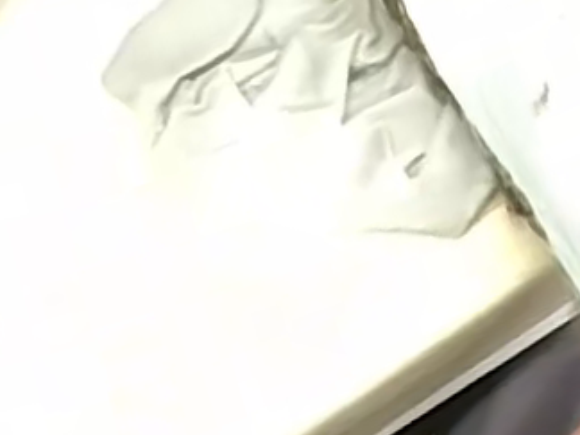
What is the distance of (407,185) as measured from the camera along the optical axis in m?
0.356

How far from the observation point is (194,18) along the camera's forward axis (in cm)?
38.4

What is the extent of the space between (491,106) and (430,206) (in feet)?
0.117

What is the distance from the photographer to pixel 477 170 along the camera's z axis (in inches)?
13.60

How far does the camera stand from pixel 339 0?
377 mm

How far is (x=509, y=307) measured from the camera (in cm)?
34.9

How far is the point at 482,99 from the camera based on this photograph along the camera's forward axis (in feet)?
1.118

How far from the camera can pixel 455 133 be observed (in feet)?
1.153

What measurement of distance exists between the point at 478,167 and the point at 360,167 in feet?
0.127

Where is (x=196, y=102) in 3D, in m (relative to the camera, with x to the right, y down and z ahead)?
(-0.029, -0.036, 0.366)

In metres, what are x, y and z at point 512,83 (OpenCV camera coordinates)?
(0.066, -0.040, 0.333)

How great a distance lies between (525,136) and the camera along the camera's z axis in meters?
0.330

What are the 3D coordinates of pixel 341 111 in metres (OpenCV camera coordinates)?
(0.016, -0.033, 0.363)

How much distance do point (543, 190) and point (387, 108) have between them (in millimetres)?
65

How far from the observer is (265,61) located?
37.0 cm
